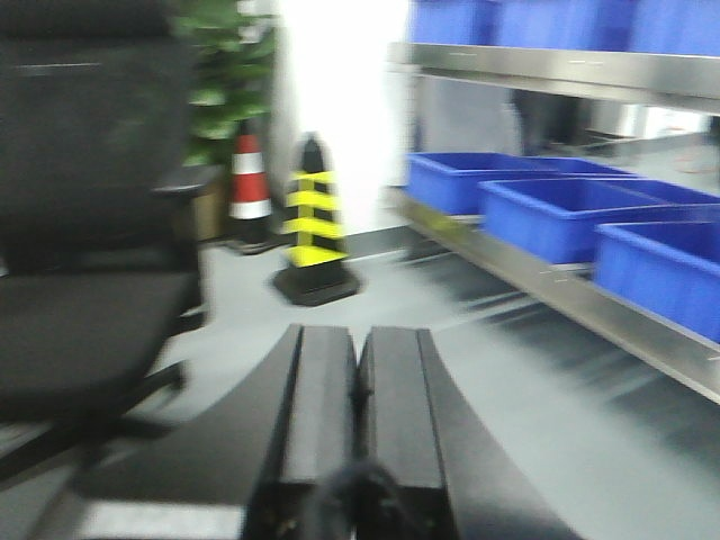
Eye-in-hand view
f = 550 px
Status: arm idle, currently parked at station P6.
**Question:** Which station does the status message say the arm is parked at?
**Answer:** P6

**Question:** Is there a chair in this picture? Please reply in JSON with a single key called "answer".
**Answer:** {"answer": "yes"}

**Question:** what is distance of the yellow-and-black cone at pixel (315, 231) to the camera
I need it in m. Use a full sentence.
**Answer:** The yellow-and-black cone at pixel (315, 231) is at a depth of 2.09 metres.

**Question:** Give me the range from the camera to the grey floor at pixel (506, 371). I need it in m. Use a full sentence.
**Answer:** Along the camera's viewing axis, the grey floor at pixel (506, 371) is 1.69 metres out.

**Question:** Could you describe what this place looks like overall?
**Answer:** It is an indoor space with a pale grey floor, a black chair on the left and metal shelving holding blue containers on the right. Two striped cones and a leafy green plant stand towards the back. Dark gripper fingers reach in from the bottom of the view.

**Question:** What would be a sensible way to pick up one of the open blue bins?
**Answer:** Grip opposite rims and keep it level.

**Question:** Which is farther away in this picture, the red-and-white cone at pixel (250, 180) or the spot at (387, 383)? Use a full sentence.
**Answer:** When the red-and-white cone at pixel (250, 180) and the spot at (387, 383) are compared by camera distance, the farther is the red-and-white cone at pixel (250, 180).

